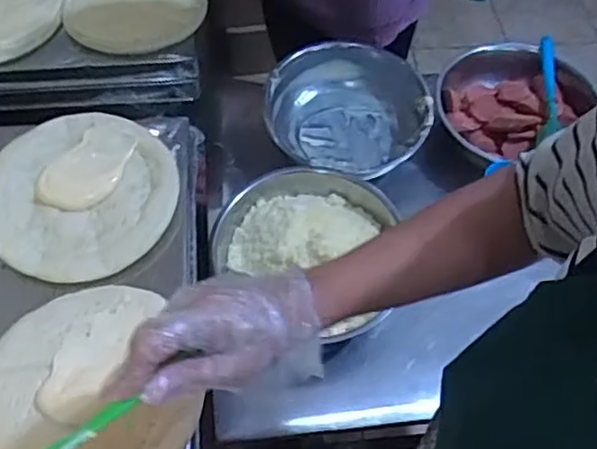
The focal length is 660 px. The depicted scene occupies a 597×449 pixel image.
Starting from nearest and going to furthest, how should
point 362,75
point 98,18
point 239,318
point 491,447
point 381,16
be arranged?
point 491,447, point 239,318, point 98,18, point 362,75, point 381,16

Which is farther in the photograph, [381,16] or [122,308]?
[381,16]

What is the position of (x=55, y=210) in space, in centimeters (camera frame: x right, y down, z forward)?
(-26.0, -1.5, 71.1)

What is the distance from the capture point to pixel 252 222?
3.062ft

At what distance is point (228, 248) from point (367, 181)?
233 millimetres

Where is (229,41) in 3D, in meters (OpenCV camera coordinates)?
(-0.193, -0.512, 1.818)

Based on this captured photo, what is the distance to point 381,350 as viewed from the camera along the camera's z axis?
34.49 inches

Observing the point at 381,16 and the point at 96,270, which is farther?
the point at 381,16

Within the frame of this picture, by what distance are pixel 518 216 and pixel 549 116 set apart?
623 millimetres

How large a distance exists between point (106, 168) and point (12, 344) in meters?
0.204

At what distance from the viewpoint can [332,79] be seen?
44.13 inches

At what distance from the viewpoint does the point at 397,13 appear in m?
1.240

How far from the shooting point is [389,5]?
3.990ft

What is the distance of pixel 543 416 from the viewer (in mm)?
283

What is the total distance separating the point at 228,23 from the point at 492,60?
876 millimetres

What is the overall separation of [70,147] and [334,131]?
0.476 meters

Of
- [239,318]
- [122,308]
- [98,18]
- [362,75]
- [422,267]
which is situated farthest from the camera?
[362,75]

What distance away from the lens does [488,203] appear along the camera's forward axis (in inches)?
18.95

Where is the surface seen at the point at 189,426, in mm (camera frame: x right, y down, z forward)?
(-96, 178, 597)

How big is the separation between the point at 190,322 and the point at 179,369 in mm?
32

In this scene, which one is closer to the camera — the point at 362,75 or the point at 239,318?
the point at 239,318

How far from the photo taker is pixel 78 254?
27.05 inches

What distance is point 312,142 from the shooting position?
42.91 inches
